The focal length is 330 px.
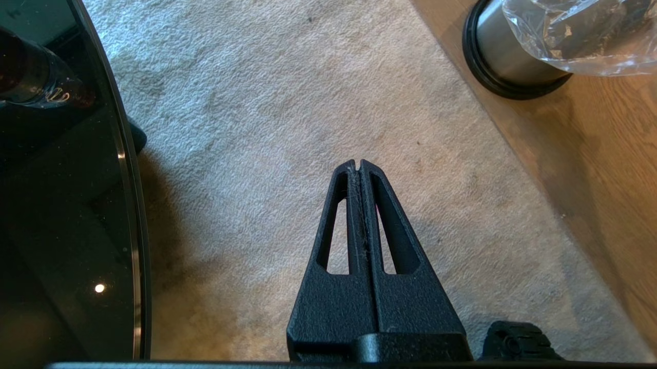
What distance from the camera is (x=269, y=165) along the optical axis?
645 millimetres

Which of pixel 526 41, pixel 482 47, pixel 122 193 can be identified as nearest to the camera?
pixel 122 193

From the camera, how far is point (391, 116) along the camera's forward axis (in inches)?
25.55

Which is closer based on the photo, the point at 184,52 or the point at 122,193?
the point at 122,193

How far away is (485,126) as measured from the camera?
2.134 ft

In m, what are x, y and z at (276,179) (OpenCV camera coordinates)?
(-0.099, -0.022, 0.644)

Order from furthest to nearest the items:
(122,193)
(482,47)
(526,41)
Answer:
(482,47) → (526,41) → (122,193)

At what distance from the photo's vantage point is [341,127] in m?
0.65

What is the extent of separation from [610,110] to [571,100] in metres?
0.08

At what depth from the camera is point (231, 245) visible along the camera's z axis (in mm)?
641

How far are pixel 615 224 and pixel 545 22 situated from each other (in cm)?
48.5

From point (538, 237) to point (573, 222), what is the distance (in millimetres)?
78

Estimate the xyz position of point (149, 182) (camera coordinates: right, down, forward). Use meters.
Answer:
(-0.343, -0.017, 0.641)

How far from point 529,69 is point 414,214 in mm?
325

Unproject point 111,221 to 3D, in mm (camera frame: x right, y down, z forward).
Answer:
(-136, 19, 210)

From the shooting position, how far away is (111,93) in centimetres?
22.1

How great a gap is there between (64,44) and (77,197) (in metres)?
0.10

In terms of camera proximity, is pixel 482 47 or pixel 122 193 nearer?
pixel 122 193

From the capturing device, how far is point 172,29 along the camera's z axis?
2.134 feet

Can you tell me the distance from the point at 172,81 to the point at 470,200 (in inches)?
24.43

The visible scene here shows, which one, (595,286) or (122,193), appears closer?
(122,193)

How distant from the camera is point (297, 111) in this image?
648 mm

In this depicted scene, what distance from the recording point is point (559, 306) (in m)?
0.64
